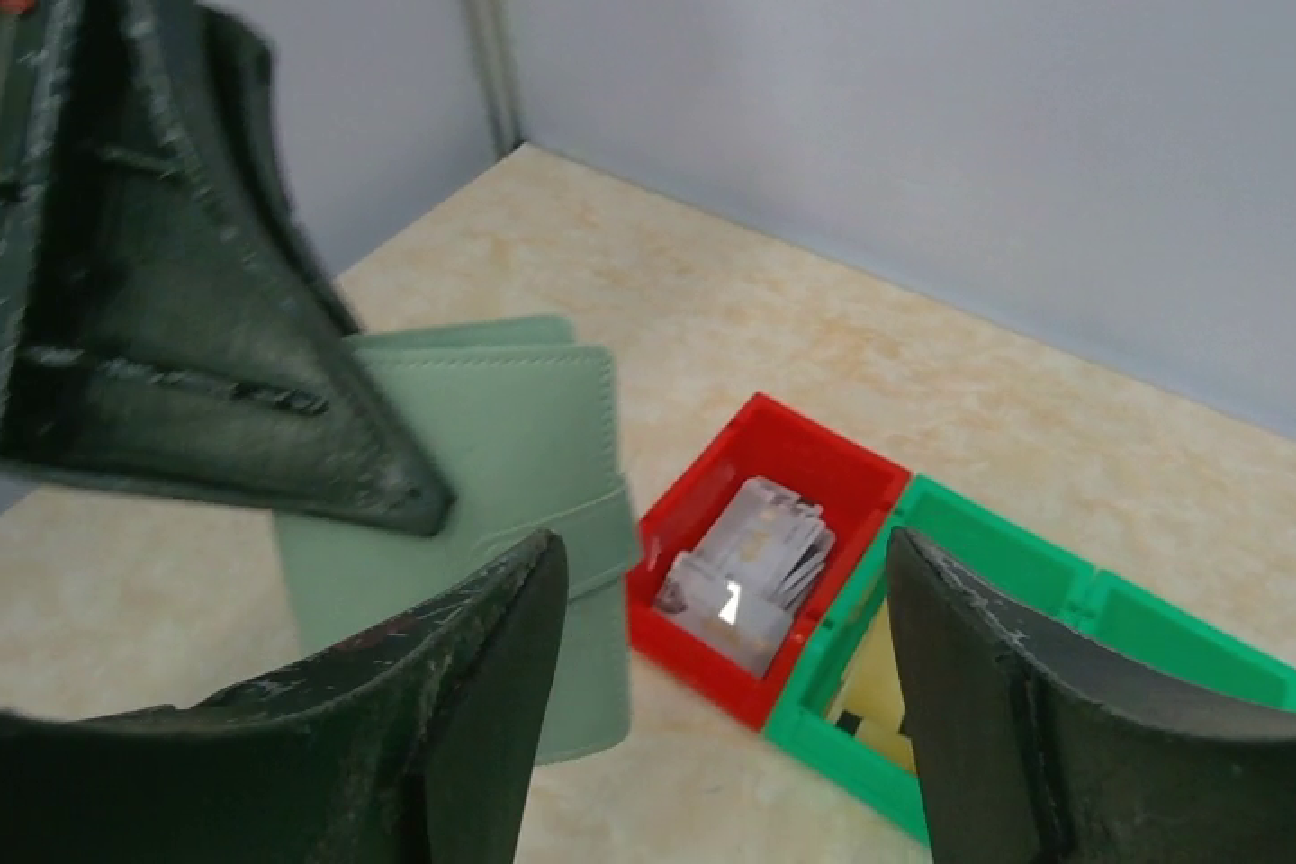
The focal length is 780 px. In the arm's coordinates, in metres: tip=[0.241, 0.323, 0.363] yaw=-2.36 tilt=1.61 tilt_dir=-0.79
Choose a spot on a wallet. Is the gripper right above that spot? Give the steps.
Wallet: pixel (501, 391)
Where the gripper would land: below the image
Error right in the image ≈ -0.052 m
Error up in the image ≈ 0.042 m
Image right, in the arm's axes = (cos(yaw), sin(yaw)) = (cos(-2.36), sin(-2.36)) = (-0.710, -0.704)
Image up, in the arm's axes = (-sin(yaw), cos(yaw)) = (0.704, -0.710)
Move = error right × image right + error up × image up = -0.052 × (-0.710, -0.704) + 0.042 × (0.704, -0.710) = (0.066, 0.007) m
New position = tip + move = (0.241, 0.323) + (0.066, 0.007) = (0.307, 0.330) m
Length of the move = √(0.066² + 0.007²) = 0.066 m
Lined up (within 0.02 m)? 0.066 ≥ 0.02, so no
